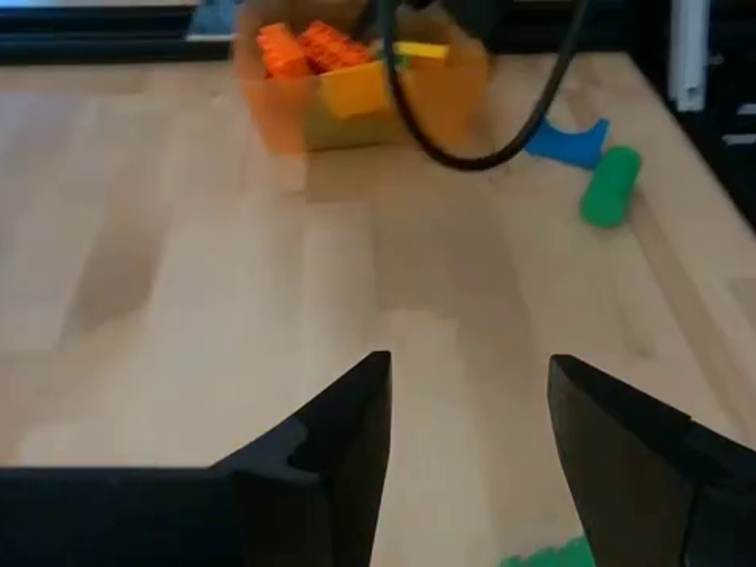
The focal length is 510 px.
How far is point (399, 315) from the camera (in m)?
0.32
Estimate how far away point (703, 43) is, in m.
0.45
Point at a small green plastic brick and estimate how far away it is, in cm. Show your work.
Location: (615, 178)
Edge pixels: (590, 180), (633, 193)
Apparent size = sqrt((633 - 590)^2 + (193 - 180)^2) = 45 px
Actual size ≈ 3.1 cm
Depth = focal length * actual size / apparent size = 510 * 3.1 / 45 = 35.1 cm
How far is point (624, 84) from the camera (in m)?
0.48
